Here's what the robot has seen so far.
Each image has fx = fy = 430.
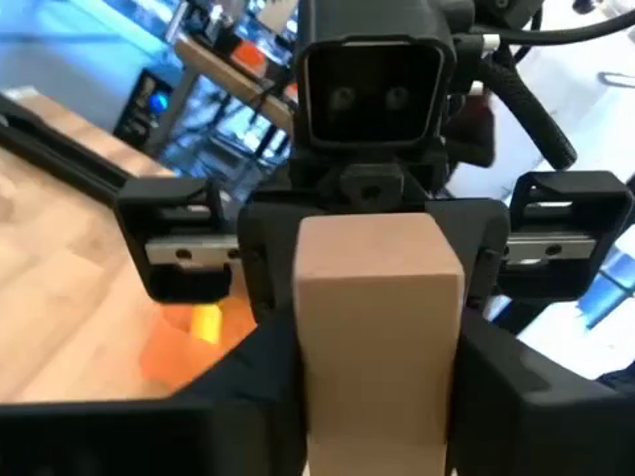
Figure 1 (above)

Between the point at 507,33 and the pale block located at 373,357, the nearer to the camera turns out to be the pale block located at 373,357.
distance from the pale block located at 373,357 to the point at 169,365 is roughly 13.0 inches
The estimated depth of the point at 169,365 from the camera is 14.5 inches.
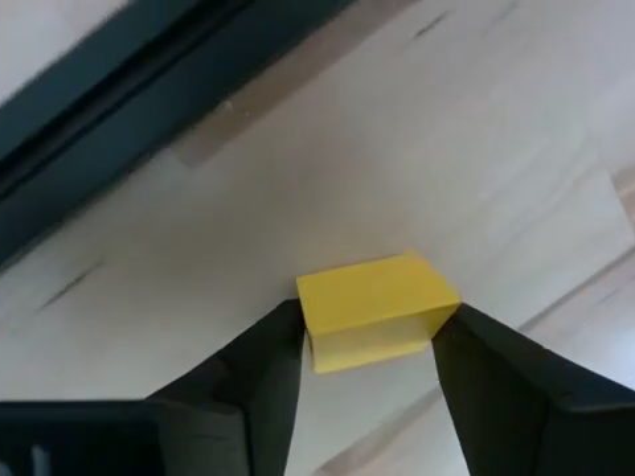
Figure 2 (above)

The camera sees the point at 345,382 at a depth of 4.3 inches.
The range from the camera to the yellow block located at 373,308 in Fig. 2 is 3.5 inches.
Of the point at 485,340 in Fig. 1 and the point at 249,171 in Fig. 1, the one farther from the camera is the point at 249,171 in Fig. 1.
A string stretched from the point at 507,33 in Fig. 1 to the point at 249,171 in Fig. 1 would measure 107.5 inches.
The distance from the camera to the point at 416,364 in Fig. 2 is 4.3 inches.
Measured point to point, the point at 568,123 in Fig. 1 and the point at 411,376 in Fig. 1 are 180.1 inches apart.
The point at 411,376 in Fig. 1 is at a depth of 3.2 inches.
